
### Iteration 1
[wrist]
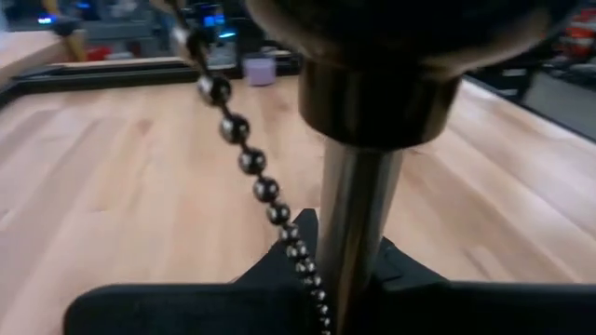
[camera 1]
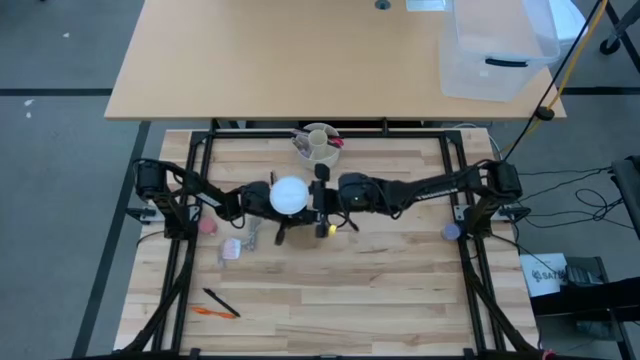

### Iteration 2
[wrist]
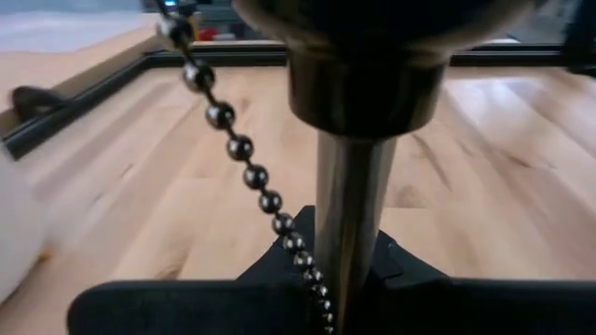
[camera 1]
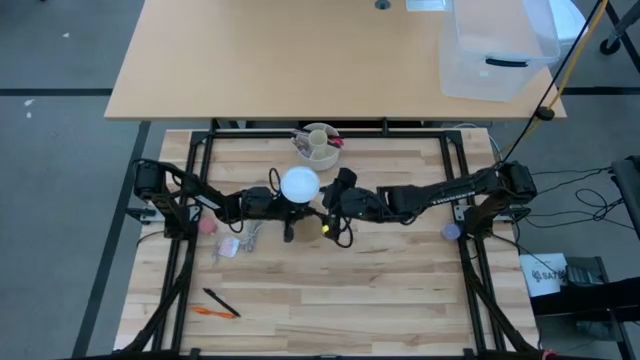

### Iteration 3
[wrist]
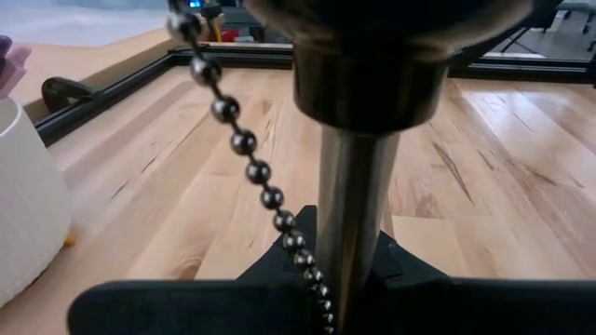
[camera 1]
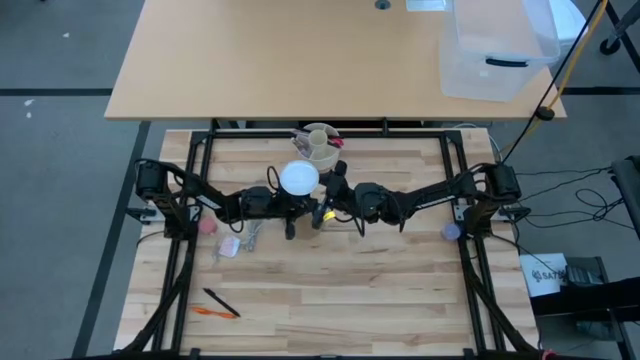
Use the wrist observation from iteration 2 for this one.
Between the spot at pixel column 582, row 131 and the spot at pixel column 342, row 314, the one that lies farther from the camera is the spot at pixel column 582, row 131.
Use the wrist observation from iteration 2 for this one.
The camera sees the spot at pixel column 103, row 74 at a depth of 17.7 inches.
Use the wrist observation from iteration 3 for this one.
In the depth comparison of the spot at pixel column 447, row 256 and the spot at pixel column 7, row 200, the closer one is the spot at pixel column 7, row 200.
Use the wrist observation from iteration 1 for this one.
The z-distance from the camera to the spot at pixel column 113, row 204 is 9.6 inches.
